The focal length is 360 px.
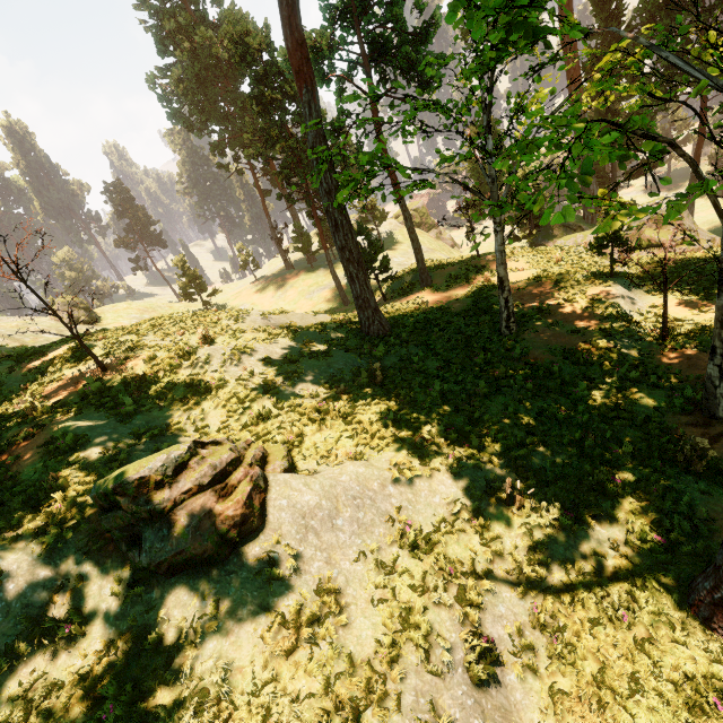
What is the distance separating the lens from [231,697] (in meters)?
5.30

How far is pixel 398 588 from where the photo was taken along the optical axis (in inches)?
261

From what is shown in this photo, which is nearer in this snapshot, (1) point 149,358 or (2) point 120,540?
(2) point 120,540

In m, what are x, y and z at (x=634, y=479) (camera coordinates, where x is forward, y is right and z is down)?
(7.89, 5.95, 2.58)

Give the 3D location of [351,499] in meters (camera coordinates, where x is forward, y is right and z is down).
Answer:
(7.61, -0.20, 2.91)

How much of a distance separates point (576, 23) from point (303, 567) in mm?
11853

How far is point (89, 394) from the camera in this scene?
11.8 meters

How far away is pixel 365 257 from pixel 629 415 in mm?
20081

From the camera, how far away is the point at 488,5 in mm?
6598

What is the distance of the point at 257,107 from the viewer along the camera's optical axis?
28.8 meters

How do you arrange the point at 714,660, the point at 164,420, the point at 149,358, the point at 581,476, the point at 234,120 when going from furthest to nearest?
the point at 234,120, the point at 149,358, the point at 164,420, the point at 581,476, the point at 714,660

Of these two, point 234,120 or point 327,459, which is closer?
point 327,459

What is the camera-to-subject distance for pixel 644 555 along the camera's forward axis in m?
6.89

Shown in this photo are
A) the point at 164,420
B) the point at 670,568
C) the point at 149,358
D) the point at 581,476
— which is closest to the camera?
the point at 670,568

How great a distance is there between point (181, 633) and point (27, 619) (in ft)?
9.32

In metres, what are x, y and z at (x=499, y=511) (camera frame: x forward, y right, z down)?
(7.69, 2.94, 3.18)

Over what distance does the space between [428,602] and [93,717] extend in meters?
5.34

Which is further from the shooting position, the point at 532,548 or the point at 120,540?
the point at 532,548

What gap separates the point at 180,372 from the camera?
1259cm

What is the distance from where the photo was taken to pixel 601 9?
32.7 metres

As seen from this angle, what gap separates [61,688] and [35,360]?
13786mm

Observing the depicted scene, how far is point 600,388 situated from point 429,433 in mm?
5337

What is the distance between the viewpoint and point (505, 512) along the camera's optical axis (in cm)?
767
